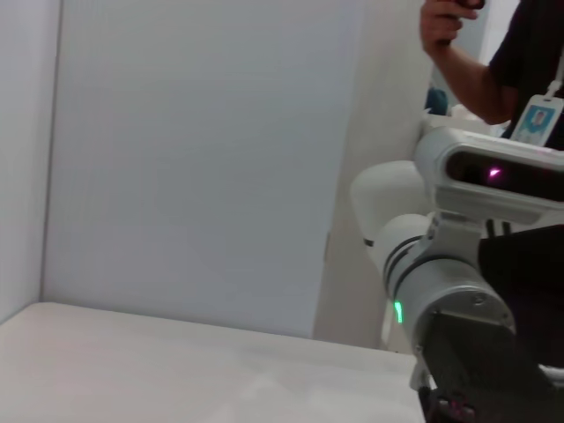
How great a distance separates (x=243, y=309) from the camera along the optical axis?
2.547 feet

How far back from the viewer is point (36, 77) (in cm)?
67.7

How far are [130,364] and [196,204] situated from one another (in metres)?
0.234

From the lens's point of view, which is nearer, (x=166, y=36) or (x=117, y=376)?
(x=117, y=376)

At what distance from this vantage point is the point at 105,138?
2.409 ft

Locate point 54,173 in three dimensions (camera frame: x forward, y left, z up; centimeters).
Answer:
(74.4, 30.5, 5.6)

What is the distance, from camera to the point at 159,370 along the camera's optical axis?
0.611 m

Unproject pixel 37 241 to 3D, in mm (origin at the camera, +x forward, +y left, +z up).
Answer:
(753, 332, -38)

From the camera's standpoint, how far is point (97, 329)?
697 mm

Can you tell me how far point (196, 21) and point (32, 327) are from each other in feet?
1.450

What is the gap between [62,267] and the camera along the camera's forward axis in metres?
0.768

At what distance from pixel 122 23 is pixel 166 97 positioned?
0.353ft

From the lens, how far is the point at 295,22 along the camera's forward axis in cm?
70.6

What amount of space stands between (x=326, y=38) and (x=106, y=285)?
45.8cm

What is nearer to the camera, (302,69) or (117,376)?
(117,376)

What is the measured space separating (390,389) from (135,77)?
51.6 centimetres

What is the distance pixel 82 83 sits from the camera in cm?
72.1

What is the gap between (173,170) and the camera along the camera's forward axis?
0.741 meters

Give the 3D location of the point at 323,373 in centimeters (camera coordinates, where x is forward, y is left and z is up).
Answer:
(66.7, -5.9, -19.7)

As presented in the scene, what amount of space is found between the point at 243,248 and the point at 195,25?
0.306 metres
